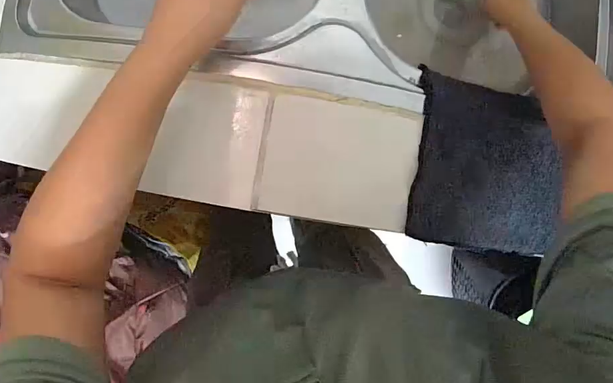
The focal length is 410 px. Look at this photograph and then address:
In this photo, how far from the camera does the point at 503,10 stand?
378mm

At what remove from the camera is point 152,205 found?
962 millimetres

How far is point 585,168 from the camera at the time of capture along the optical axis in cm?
24.6

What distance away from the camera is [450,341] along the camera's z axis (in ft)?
0.760

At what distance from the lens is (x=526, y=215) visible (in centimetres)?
39.6

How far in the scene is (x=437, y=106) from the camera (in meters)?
0.370

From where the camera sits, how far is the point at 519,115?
14.94 inches

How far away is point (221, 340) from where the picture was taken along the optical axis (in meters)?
0.288

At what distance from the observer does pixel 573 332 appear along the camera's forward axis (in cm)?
17.3
